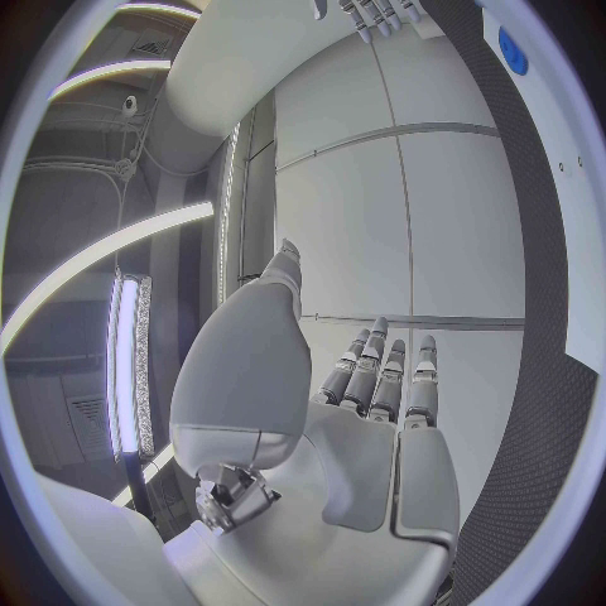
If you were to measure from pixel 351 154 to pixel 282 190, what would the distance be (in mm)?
505

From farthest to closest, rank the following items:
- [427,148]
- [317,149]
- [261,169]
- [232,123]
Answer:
[261,169] → [232,123] → [317,149] → [427,148]

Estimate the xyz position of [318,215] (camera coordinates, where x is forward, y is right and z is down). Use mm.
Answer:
(949, 78, -424)

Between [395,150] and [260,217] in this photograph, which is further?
[260,217]

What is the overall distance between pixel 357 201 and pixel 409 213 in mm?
271

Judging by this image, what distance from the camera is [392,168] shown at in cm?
69.1

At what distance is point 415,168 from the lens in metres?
0.627

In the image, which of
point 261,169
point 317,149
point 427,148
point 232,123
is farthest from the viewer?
point 261,169

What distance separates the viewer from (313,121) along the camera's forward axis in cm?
88.4

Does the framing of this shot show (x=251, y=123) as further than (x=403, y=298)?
Yes

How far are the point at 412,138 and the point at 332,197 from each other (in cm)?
51.5

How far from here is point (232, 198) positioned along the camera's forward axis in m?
1.556

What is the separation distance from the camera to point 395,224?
2.379 feet

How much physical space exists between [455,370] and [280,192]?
1331 mm

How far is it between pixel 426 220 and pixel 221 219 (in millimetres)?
1629

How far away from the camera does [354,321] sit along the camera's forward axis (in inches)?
34.89

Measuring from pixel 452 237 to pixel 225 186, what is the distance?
183.2 centimetres

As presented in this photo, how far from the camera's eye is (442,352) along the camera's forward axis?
25.36 inches

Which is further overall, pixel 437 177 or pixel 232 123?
pixel 232 123

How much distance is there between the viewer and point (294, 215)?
1043 mm

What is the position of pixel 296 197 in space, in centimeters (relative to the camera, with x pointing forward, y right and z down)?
(102.3, -6.0, -55.8)

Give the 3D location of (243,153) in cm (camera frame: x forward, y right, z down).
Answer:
(157.0, -70.1, -137.3)

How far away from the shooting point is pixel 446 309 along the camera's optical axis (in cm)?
62.9
